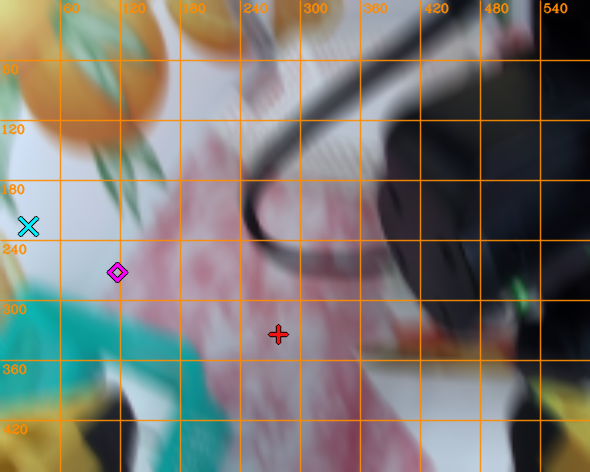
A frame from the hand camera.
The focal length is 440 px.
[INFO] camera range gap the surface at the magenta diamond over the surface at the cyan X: 3.3 inches.
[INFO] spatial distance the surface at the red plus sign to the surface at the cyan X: 14.3 inches.
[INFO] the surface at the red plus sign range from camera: 15.8 inches.
